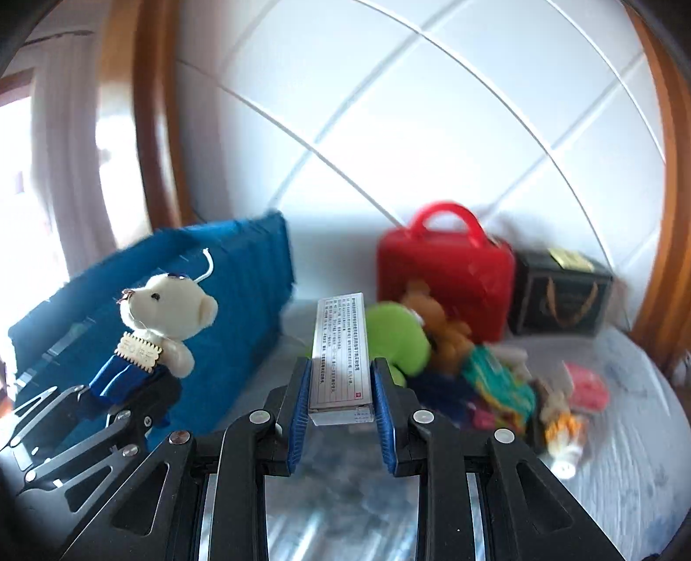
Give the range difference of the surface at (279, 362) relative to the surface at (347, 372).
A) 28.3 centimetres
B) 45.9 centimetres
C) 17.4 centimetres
B)
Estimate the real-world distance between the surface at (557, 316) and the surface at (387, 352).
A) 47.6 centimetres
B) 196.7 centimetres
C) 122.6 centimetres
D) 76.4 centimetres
A)
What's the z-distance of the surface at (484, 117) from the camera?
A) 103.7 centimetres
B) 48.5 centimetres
B)
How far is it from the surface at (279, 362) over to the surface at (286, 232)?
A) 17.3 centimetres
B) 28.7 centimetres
B)
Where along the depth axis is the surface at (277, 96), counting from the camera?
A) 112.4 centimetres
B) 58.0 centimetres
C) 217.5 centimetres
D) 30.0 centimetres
B)
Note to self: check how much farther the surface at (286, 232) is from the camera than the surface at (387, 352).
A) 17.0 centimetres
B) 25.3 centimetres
A)
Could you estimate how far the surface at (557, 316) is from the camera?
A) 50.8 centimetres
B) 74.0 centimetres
A)
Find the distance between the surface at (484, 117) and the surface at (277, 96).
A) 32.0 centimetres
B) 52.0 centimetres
B)
